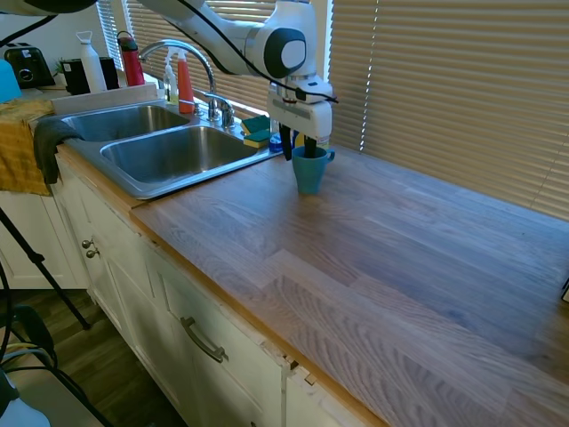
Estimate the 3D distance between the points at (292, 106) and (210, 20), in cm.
23.8
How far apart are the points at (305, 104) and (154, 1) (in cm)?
34.2
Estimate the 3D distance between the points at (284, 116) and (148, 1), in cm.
40.7
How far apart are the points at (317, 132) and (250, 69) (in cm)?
18.1
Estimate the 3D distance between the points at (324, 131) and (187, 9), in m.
0.350
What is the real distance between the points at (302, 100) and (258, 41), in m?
0.144
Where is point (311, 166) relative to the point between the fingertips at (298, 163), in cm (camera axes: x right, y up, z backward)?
3.0, -1.4, 3.7
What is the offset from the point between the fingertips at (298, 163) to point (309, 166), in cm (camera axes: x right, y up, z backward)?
2.5, -1.4, 4.1
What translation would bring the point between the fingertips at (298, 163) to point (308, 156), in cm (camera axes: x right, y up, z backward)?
2.0, 0.7, 6.5
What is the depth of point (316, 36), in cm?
68.0
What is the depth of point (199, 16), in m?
0.583
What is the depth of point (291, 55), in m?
0.621
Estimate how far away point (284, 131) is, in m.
0.837
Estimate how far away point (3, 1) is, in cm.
32.0
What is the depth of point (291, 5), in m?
0.628
